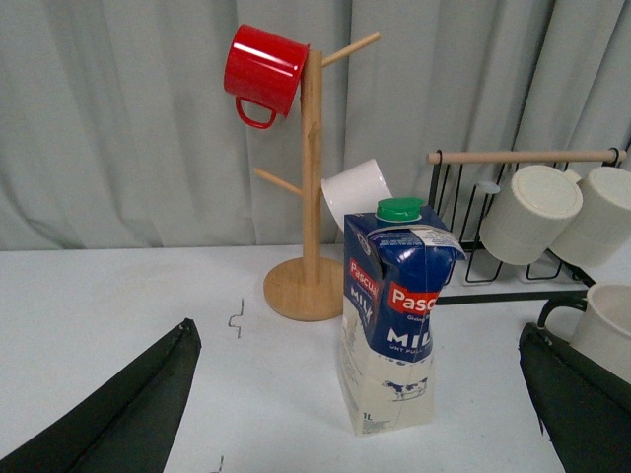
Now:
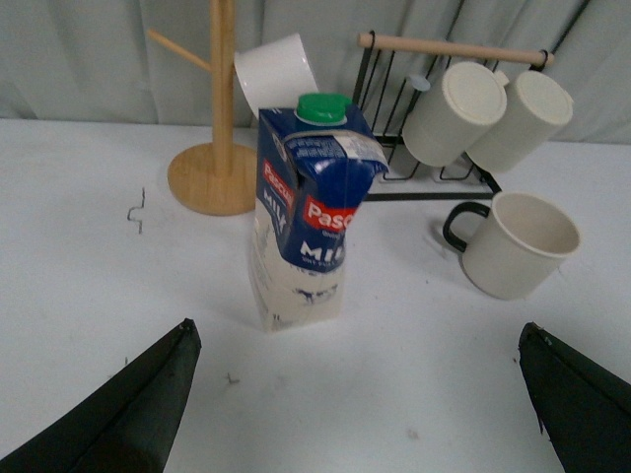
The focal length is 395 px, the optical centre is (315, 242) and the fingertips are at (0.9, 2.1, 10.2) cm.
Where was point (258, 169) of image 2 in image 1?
[345, 270]
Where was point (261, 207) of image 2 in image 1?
[349, 304]
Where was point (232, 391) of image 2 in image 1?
out of view
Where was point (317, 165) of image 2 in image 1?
[398, 253]
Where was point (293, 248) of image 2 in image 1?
[380, 337]
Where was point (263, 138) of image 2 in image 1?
[349, 240]
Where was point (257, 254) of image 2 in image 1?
[346, 350]
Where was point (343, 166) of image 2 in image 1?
[422, 253]
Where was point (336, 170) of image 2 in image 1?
[416, 257]
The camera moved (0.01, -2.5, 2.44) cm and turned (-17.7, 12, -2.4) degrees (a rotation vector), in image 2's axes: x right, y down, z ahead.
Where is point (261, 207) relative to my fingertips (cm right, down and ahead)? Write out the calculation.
Same point in image 1: (349, 304)
Lens distortion: small
Without the rotation = (349, 304) rotated by (17.7, -12, 2.4) degrees = (265, 180)
Disparity in y = 180 - 207 = -27 px
Pixels from centre = 180 - 242 = -62 px
Depth = (focal length · move down - pixels from centre · move ahead) / disparity = (395 · (-2.5) - (-62) · 2.44) / (-27) = (-987.5 - (-151.28)) / (-27) = -836.22 / (-27) = 31.0 cm
Right of the camera = (x - centre x) · depth / focal length = (261 - 315) · 31.0 / 395 = -4.2 cm
Down from the camera = (y - centre y) · depth / focal length = (207 - 242) · 31.0 / 395 = -2.7 cm
From the fingertips = (right, down, depth) - fingertips = (-4.2, -2.7, 31.0) - (0.9, 2.1, 10.2) = (-5.1, -4.8, 20.8) cm
Is that point where the fingertips would close? no
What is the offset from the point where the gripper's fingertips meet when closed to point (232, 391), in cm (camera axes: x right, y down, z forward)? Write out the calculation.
Same point in image 1: out of view, so can't triangulate
Depth by eye ≈ 31.4 cm
Right of the camera = (x - centre x) · depth / focal length = (232 - 315) · 31.4 / 395 = -6.6 cm
Down from the camera = (y - centre y) · depth / focal length = (391 - 242) · 31.4 / 395 = 11.8 cm
From the fingertips = (right, down, depth) - fingertips = (-6.6, 11.8, 31.4) - (0.9, 2.1, 10.2) = (-7.5, 9.7, 21.2) cm
Is that point where the fingertips would close? no
